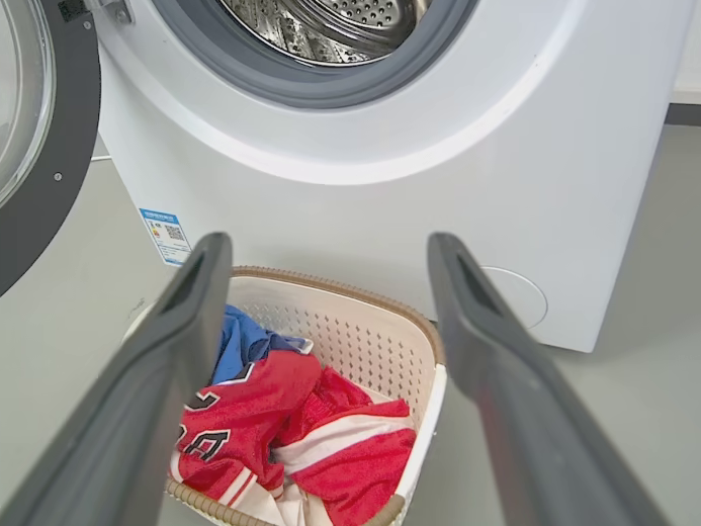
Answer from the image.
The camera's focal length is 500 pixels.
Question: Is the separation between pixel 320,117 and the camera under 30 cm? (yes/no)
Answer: no

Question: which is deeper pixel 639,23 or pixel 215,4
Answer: pixel 215,4

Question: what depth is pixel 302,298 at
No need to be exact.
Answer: about 58 cm

